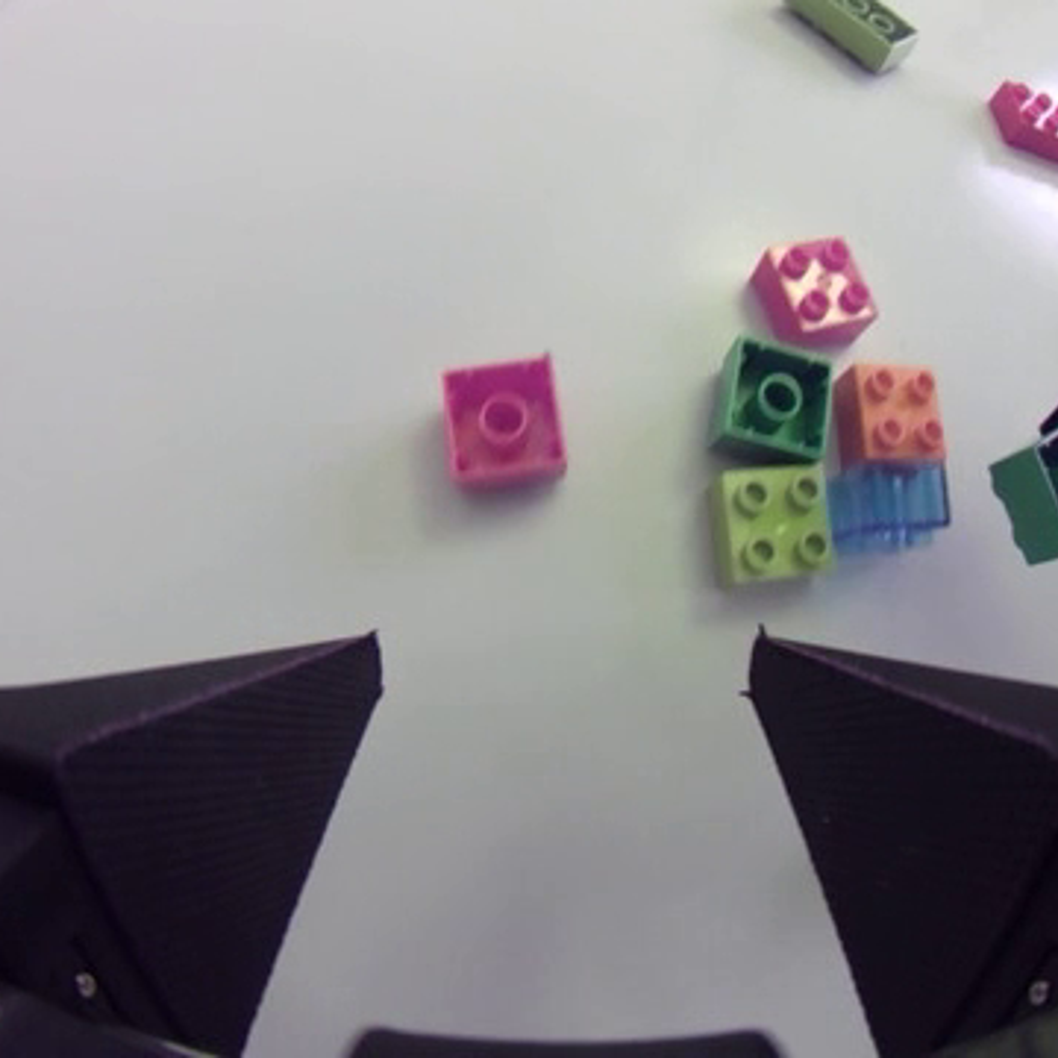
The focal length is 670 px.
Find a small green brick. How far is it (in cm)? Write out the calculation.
Position in the image: (762, 498)
Opposite edges: (763, 469), (778, 577)
Span in the image = √((778 − 763)² + (577 − 469)²) = 109 px
Actual span ≈ 3.0 cm
Depth = focal length × actual span / span in the image = 670 × 3.0 / 109 = 18.4 cm
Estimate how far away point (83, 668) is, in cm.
18.1
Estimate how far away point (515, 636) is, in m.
0.190
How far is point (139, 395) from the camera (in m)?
0.204
